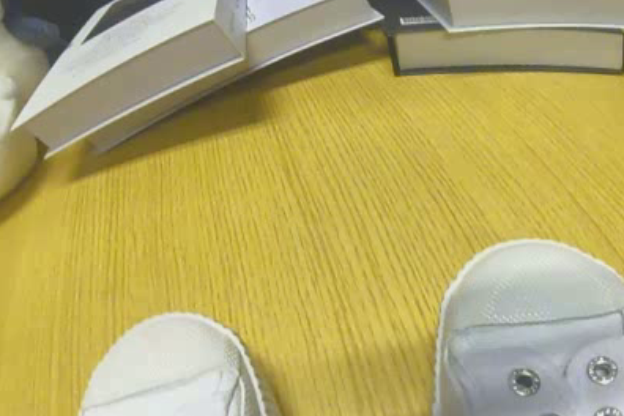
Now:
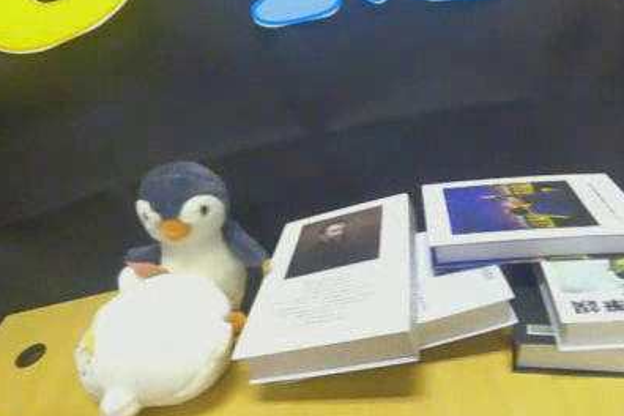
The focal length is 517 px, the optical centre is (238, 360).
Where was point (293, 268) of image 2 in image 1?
[93, 33]
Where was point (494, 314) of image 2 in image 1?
[347, 10]
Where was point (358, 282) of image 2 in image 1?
[160, 11]
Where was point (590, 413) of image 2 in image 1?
[518, 106]
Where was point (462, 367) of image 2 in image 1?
[327, 84]
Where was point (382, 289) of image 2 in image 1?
[187, 5]
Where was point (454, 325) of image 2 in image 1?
[297, 29]
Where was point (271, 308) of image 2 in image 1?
[61, 69]
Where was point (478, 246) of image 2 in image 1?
out of view
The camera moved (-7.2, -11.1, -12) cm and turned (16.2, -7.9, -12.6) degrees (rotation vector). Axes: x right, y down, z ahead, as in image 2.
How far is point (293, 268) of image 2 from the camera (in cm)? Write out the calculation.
In image 1: (93, 33)
Lens distortion: too large to triangulate
Estimated depth ≈ 56.2 cm
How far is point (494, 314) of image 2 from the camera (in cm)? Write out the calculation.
In image 1: (347, 10)
Lens distortion: too large to triangulate
Estimated depth ≈ 43.2 cm
